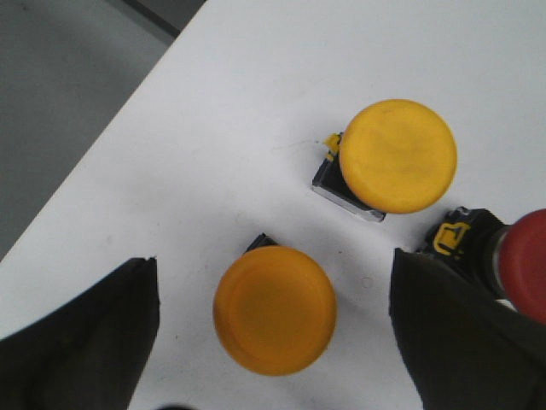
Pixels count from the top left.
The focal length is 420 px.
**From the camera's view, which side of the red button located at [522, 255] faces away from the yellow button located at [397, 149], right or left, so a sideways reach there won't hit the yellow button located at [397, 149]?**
right

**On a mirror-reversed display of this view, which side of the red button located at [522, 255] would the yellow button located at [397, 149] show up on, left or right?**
right

